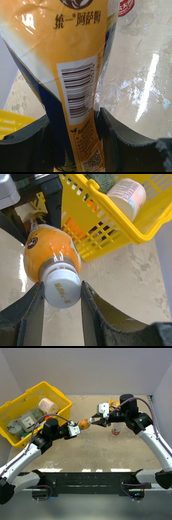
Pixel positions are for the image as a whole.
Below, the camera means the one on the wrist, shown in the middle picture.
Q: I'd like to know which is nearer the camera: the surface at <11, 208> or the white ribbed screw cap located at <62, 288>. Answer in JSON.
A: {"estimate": "white ribbed screw cap located at <62, 288>"}
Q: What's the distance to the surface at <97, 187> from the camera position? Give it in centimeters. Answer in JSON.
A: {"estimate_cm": 35.2}
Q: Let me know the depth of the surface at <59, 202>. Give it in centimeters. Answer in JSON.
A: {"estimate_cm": 22.2}
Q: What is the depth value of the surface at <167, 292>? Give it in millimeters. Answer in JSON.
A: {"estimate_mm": 692}
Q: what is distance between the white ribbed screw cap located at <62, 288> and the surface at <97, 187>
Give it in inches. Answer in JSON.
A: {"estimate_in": 10.3}
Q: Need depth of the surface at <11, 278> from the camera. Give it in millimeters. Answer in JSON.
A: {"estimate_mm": 459}
